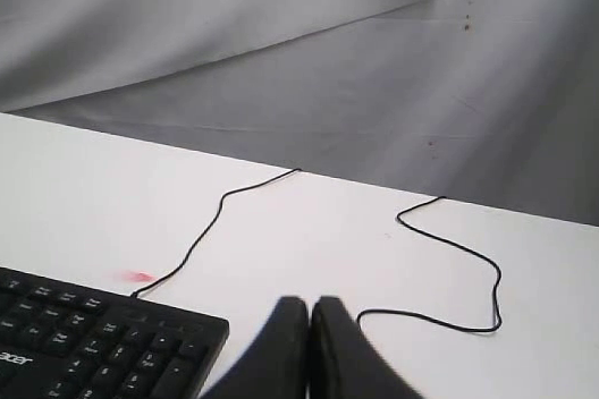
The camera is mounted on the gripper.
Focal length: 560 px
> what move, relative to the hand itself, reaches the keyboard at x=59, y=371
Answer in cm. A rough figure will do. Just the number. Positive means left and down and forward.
+15, +14, +19
